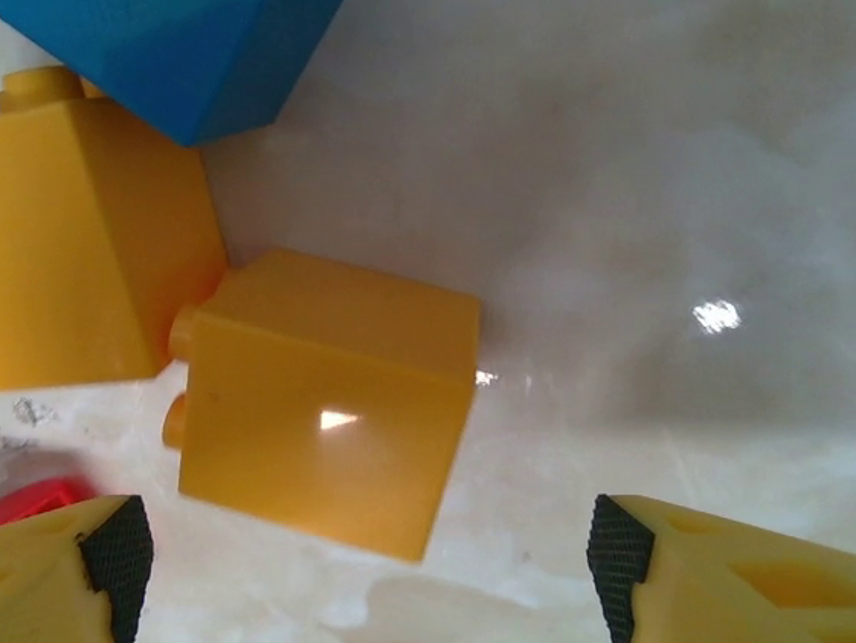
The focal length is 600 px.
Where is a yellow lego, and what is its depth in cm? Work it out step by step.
Location: (60, 226)
Endpoints: (19, 72), (90, 380)
Size in pixels = sqrt((90 - 19)^2 + (380 - 72)^2) = 316 px
Real size: about 4.1 cm
Distance from the camera = focal length * real size / size in pixels = 600 * 4.1 / 316 = 7.8 cm
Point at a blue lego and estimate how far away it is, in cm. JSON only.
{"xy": [196, 23], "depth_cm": 6.5}
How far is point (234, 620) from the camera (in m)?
0.145
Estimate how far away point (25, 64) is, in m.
0.103
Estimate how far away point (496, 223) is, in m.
0.099
